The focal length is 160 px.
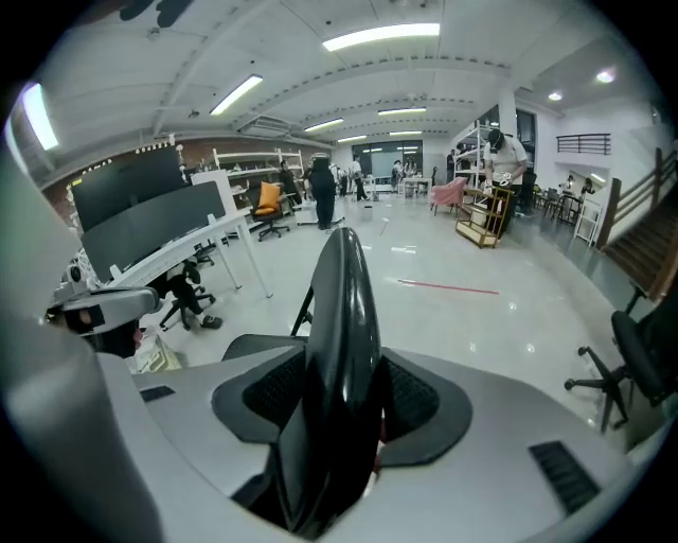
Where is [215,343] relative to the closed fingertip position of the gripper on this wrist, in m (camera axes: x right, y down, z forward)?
(-0.937, 0.492, 0.851)

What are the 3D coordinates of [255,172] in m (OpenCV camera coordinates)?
(-2.067, -2.375, 3.240)

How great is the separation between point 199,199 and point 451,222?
3.59 m

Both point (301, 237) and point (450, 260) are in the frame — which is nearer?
point (450, 260)

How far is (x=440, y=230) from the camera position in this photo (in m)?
2.33

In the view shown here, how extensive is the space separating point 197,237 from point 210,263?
2.11m

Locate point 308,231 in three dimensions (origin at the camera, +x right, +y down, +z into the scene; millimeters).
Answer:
(-610, -729, 2917)

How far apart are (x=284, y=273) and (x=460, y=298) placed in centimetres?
172.0

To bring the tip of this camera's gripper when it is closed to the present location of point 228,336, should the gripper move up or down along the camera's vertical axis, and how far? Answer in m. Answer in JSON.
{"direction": "down", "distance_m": 0.447}

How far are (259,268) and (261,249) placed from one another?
1.43 metres

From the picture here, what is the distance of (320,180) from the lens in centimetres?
235.0

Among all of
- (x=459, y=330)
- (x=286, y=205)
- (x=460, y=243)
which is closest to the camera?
(x=459, y=330)

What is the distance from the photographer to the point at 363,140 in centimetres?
462.3

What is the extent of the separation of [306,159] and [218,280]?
16.021 feet

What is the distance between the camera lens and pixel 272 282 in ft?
5.20

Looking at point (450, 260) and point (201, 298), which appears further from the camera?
point (450, 260)

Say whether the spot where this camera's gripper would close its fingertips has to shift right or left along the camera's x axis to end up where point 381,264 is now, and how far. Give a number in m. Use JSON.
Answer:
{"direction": "right", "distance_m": 0.434}

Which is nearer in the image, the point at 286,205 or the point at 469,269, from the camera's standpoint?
the point at 469,269

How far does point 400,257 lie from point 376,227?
3.706 feet

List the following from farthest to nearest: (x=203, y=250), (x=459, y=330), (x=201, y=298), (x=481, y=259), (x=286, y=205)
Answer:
(x=286, y=205)
(x=203, y=250)
(x=481, y=259)
(x=201, y=298)
(x=459, y=330)

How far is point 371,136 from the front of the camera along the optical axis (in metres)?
4.52

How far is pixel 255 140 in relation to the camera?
3.40 metres

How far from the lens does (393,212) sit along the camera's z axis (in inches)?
138.38

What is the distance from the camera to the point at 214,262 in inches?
90.14

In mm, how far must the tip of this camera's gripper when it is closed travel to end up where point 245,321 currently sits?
1334

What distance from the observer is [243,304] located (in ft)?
4.31

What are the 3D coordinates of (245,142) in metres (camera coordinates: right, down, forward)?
(-2.527, -3.365, 3.156)
